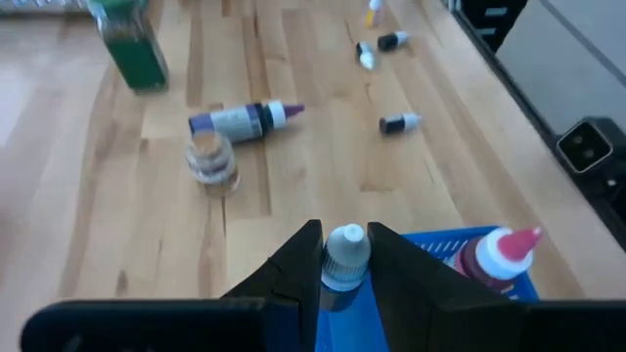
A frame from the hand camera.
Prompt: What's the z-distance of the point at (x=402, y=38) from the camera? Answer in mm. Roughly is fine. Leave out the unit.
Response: 441

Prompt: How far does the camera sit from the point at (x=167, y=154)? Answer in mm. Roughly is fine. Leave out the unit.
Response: 329

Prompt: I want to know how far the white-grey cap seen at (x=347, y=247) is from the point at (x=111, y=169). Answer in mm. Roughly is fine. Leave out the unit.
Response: 310

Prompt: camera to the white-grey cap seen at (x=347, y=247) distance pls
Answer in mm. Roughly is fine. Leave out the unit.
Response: 94

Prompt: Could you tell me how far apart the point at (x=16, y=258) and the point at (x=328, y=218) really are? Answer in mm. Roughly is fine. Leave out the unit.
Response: 266

